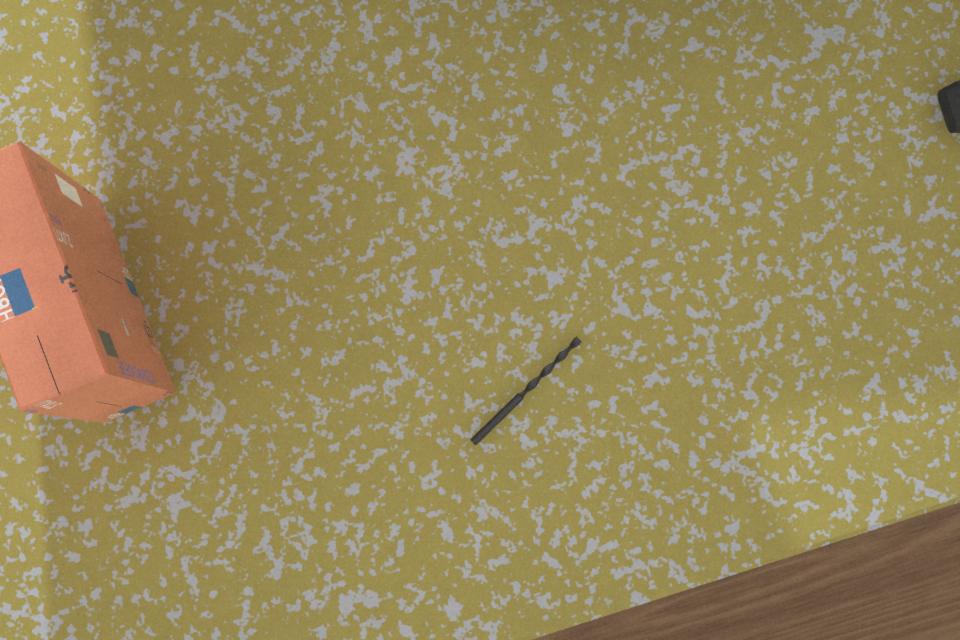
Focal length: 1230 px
The spot at (601, 15) has a depth from the camera of 47 centimetres.
Seen from the camera, the box at (69, 300) lies at a depth of 37 centimetres.
Seen from the camera, the spot at (369, 403) lies at a depth of 45 centimetres.
The camera's distance to the spot at (396, 602) comes out to 44 centimetres.
A straight line from the spot at (369, 403) to the box at (69, 300) would be 12 centimetres long.
Of the spot at (651, 126) and the spot at (39, 198), the one in front from the camera's view is the spot at (39, 198).
